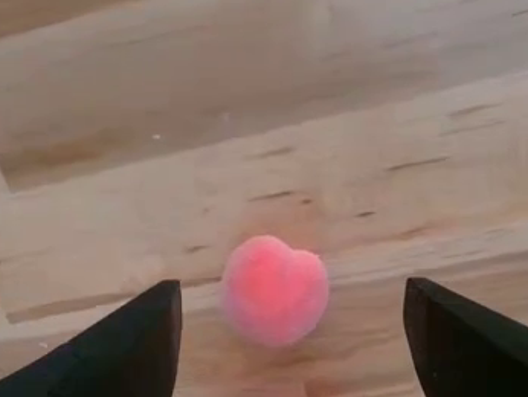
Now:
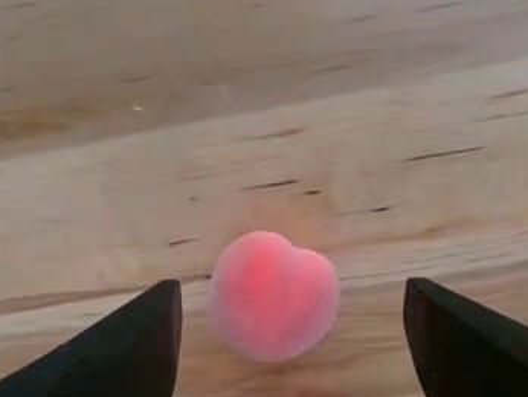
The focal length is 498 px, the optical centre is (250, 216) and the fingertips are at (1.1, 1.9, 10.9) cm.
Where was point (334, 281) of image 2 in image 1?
[326, 278]
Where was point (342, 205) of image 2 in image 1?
[332, 211]
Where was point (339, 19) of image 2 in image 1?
[319, 56]
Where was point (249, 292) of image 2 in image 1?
[254, 290]
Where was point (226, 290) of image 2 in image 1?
[234, 290]
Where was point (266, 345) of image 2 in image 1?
[270, 338]
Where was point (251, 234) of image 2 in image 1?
[253, 239]
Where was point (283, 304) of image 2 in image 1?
[283, 300]
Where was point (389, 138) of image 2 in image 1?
[368, 152]
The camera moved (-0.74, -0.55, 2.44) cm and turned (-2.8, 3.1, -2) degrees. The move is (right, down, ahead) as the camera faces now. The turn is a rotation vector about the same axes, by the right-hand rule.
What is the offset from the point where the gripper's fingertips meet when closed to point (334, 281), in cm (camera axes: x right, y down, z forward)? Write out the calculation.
Same point in image 1: (326, 278)
Lens distortion: small
Corrected for the turn = (326, 278) rotated by (2.8, -3.1, 2) degrees = (297, 255)
Parallax in x = 297 − 334 = -37 px
Pixels from centre = 297 − 250 = 47 px
Depth = (focal length × move right − pixels from centre × move ahead) / parallax = (498 × (-0.74) − 47 × 2.44) / (-37) = (-368.52 − 114.68) / (-37) = -483.2 / (-37) = 13.1 cm
Right of the camera = (x − centre x) × depth / focal length = (334 − 250) × 13.1 / 498 = 2.2 cm
Down from the camera = (y − centre y) × depth / focal length = (281 − 216) × 13.1 / 498 = 1.7 cm
From the fingertips = (right, down, depth) − fingertips = (2.2, 1.7, 13.1) − (1.1, 1.9, 10.9) = (1.1, -0.2, 2.2) cm
Would closing now pinch that exact spot? no
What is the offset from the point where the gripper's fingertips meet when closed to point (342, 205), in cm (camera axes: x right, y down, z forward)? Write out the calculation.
Same point in image 1: (332, 211)
Lens distortion: small
Corrected for the turn = (332, 211) rotated by (2.8, -3.1, 2) degrees = (305, 189)
Parallax in x = 305 − 342 = -37 px
Pixels from centre = 305 − 250 = 55 px
Depth = (focal length × move right − pixels from centre × move ahead) / parallax = (498 × (-0.74) − 55 × 2.44) / (-37) = (-368.52 − 134.2) / (-37) = -502.72 / (-37) = 13.6 cm
Right of the camera = (x − centre x) × depth / focal length = (342 − 250) × 13.6 / 498 = 2.5 cm
Down from the camera = (y − centre y) × depth / focal length = (205 − 216) × 13.6 / 498 = -0.3 cm
From the fingertips = (right, down, depth) − fingertips = (2.5, -0.3, 13.6) − (1.1, 1.9, 10.9) = (1.4, -2.2, 2.7) cm
Would closing now pinch that exact spot? no
